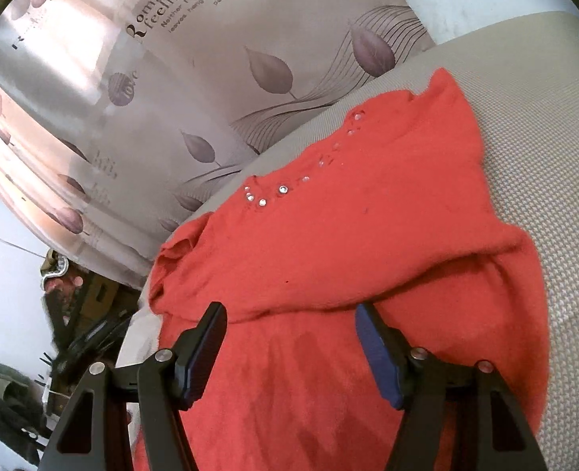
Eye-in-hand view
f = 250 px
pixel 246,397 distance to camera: 14.8 centimeters
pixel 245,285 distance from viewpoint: 21.8 centimeters
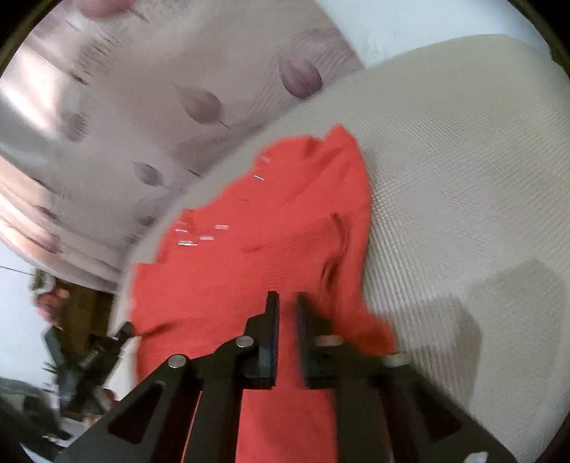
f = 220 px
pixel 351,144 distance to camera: 15.6 centimeters
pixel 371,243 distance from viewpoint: 13.4 centimeters
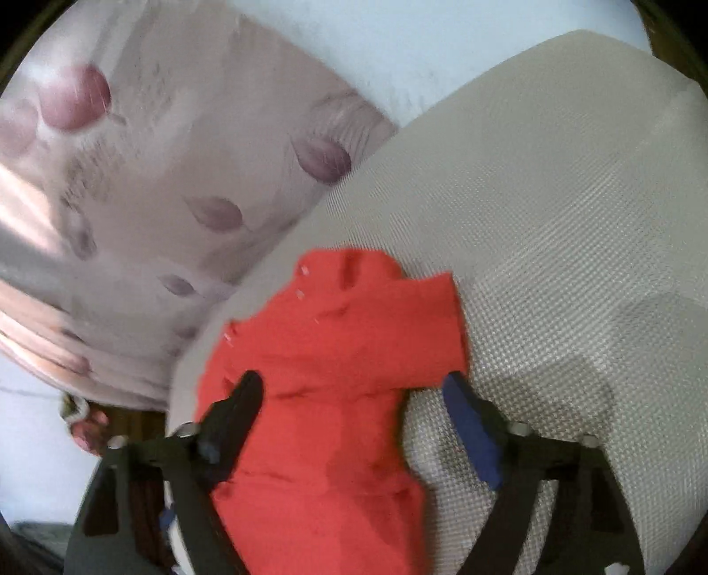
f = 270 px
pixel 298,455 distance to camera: 19.4 centimeters
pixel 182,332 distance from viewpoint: 57.4 centimeters
